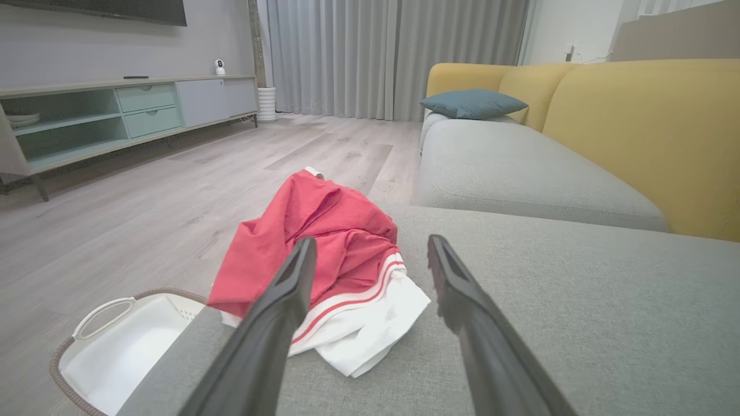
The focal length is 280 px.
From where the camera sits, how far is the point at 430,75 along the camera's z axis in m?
2.741

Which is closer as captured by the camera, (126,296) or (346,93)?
(126,296)

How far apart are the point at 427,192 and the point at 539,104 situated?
4.194ft

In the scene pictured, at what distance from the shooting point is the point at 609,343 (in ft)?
0.805

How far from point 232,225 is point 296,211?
974mm

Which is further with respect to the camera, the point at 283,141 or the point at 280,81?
the point at 280,81

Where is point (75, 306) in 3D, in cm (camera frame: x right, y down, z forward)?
(-83.9, 24.5, 76.0)

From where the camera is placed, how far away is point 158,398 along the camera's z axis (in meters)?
0.218

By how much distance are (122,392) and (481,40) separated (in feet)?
13.126

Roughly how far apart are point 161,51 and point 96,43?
0.493m

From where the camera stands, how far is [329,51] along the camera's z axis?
3.518 meters

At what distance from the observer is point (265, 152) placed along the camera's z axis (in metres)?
2.147

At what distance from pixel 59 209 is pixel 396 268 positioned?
1.774 m

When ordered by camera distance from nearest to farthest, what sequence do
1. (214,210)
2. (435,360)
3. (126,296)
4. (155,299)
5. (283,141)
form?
(435,360), (155,299), (126,296), (214,210), (283,141)

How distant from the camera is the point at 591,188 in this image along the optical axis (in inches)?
26.36

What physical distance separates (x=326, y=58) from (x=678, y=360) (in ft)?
13.349

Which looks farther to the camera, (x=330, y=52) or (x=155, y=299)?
(x=330, y=52)

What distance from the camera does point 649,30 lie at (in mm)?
1199

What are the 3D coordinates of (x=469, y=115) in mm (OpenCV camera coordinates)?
(561, -597, 1587)

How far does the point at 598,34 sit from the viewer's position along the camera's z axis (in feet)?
5.277

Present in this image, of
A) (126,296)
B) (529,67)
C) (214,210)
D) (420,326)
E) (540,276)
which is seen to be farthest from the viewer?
(529,67)

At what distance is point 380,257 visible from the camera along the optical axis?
28.6cm

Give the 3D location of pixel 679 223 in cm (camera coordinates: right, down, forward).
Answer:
(72.5, 0.6, 62.9)
